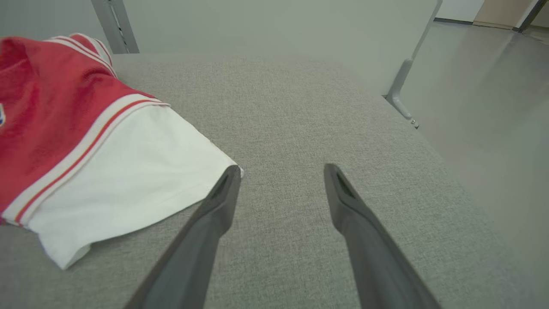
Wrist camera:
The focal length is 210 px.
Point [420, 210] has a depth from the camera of 17.8 centimeters.
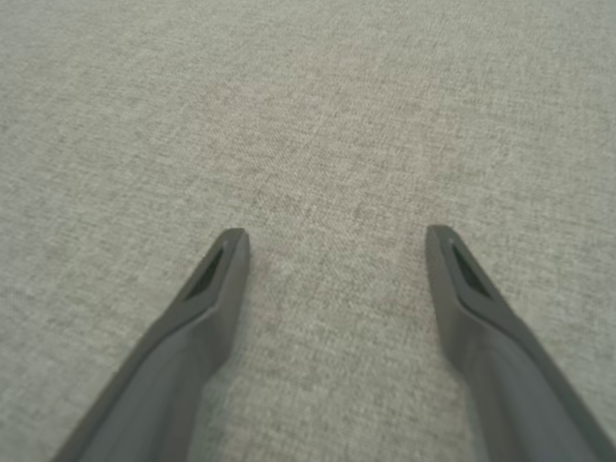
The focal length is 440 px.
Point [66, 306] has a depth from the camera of 10.4 centimeters.
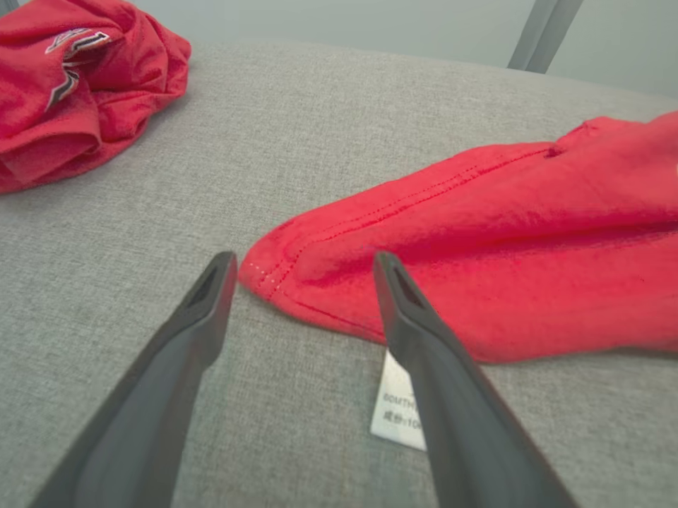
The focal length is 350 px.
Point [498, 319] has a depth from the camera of 13.0 centimeters.
